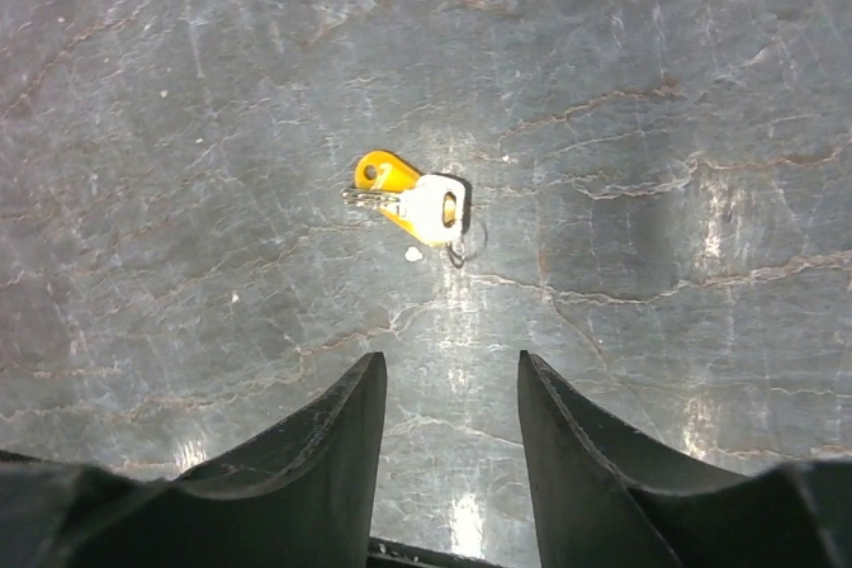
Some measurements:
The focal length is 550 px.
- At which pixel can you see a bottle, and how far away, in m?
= bottle not found
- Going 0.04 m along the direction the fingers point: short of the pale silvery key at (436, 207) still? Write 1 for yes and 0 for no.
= 1
